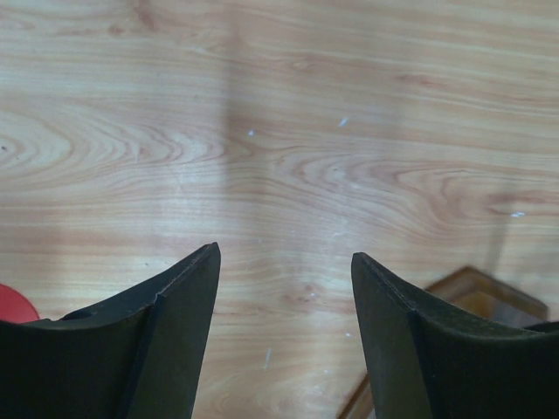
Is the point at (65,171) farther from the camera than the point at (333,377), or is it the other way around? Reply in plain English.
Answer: The point at (333,377) is deeper.
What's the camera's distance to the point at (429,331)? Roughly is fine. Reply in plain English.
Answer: Looks like 67mm.
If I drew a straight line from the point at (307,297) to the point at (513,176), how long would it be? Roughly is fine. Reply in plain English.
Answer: Best guess: 187mm.
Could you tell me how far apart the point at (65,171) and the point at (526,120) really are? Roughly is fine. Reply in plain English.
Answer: Best guess: 333mm.
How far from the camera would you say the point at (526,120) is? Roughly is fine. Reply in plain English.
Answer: Depth: 252mm.
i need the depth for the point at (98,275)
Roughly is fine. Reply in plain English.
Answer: It's roughly 251mm from the lens.
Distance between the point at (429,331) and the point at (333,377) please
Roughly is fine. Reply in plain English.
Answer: Roughly 262mm.
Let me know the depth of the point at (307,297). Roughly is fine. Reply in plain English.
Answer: Roughly 274mm from the viewpoint.
